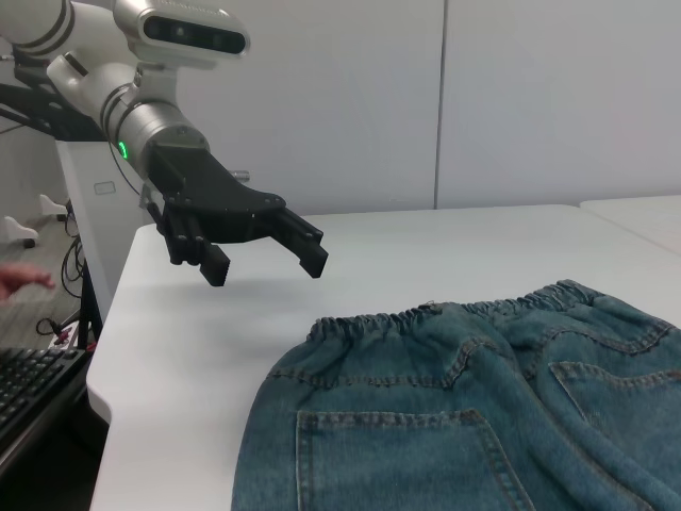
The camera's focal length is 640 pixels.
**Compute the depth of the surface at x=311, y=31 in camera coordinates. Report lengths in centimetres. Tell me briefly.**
The range from the camera to the surface at x=311, y=31 is 78.7 centimetres.

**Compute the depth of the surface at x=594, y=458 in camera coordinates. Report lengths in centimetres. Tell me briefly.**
The range from the camera to the surface at x=594, y=458 is 35.9 centimetres.

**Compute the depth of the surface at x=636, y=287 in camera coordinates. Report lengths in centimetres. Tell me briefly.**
The range from the camera to the surface at x=636, y=287 is 62.5 centimetres.

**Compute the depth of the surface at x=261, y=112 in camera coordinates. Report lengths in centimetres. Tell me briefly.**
The range from the camera to the surface at x=261, y=112 is 81.9 centimetres.

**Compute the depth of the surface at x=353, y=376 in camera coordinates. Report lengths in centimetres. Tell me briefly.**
The range from the camera to the surface at x=353, y=376 is 46.3 centimetres.

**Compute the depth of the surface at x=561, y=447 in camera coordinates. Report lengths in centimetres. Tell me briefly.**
The range from the camera to the surface at x=561, y=447 is 37.0 centimetres.

